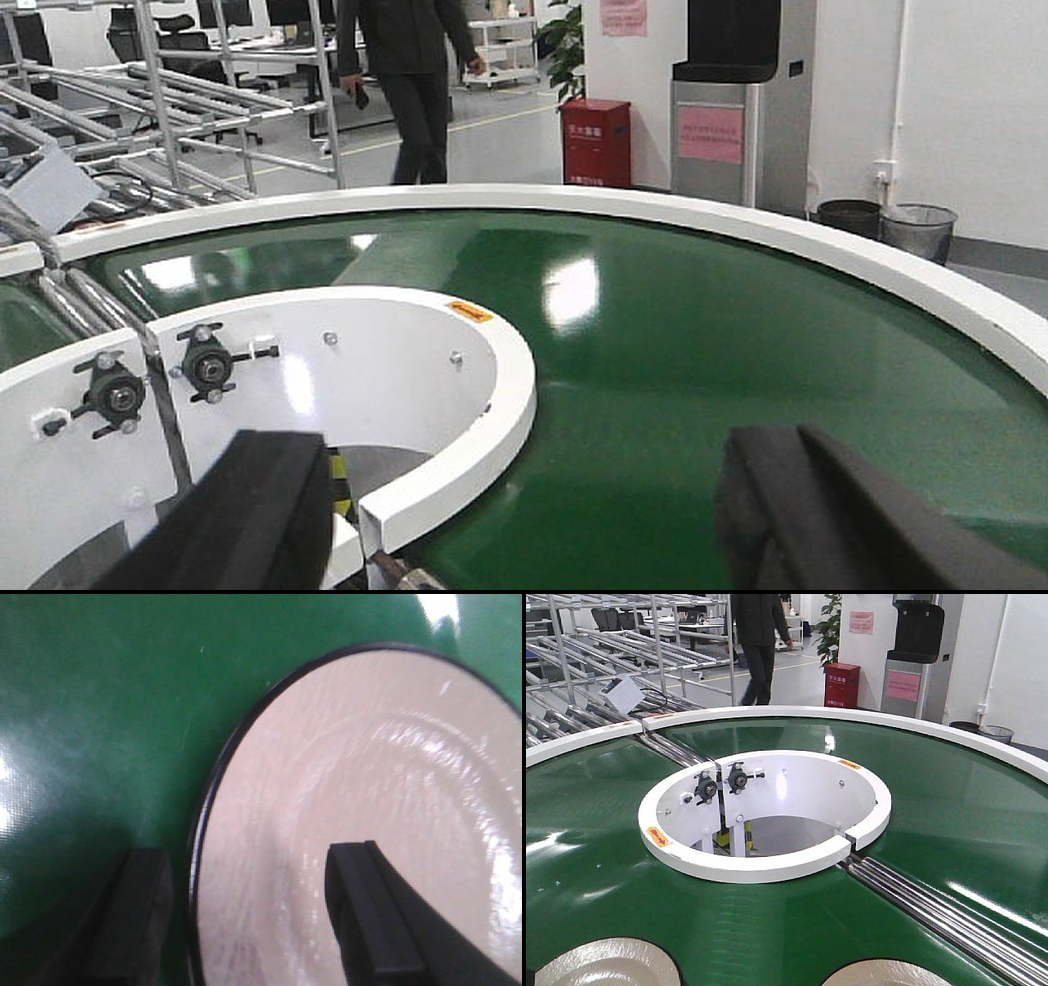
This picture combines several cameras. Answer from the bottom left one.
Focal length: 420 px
### What depth would a depth sensor at the camera report for point (x=416, y=736), in millimetres?
approximately 221 millimeters

### What distance separates the cream disk at (x=388, y=804) from the camera, in millimetres?
approximately 216 millimeters

### how much farther is point (x=316, y=869) compared to point (x=394, y=941)
Measure in millimetres.
approximately 117 millimeters

### Could you check which is nearer to the camera, point (x=101, y=632) or point (x=119, y=967)?
point (x=119, y=967)

### Range to point (x=347, y=886), in millimetres?
approximately 91 millimeters

